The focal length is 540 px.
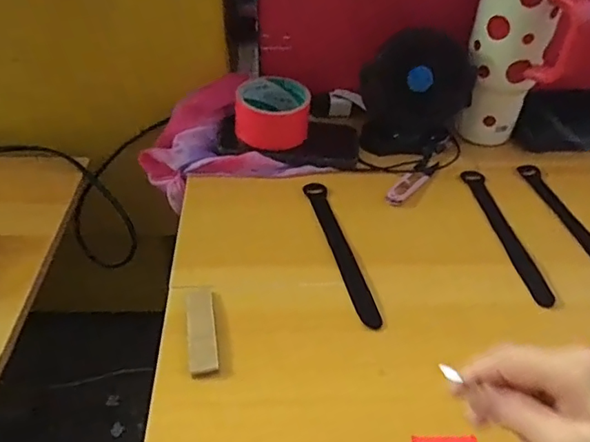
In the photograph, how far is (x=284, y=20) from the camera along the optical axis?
0.661 m

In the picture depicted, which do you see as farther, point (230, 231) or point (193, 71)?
point (193, 71)

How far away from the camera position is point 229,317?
471 millimetres

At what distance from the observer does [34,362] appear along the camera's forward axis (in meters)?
0.861

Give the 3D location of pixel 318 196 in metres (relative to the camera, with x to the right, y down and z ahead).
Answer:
(0.026, -0.027, 0.588)

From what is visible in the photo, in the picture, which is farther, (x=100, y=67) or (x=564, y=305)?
(x=100, y=67)

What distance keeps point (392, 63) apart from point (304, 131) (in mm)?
128

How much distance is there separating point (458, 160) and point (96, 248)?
483 millimetres

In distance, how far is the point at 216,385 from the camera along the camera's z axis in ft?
1.375

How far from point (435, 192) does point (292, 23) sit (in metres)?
0.272

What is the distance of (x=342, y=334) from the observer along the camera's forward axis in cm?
45.8

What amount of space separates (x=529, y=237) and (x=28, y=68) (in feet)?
2.078

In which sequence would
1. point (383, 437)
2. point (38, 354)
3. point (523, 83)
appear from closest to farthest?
point (383, 437)
point (523, 83)
point (38, 354)

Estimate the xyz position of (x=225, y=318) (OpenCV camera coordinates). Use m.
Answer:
(-0.060, 0.085, 0.470)

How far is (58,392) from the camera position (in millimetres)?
875

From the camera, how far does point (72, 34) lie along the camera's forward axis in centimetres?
69.0

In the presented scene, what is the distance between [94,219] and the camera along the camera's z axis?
71.9 cm

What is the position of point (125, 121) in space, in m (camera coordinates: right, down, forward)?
(-0.231, -0.135, 0.734)

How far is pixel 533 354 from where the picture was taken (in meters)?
0.299

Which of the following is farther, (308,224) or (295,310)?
(308,224)

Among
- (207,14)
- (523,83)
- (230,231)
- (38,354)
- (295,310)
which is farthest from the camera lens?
(38,354)

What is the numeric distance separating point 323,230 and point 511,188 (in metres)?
0.231

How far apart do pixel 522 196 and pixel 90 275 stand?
0.692m
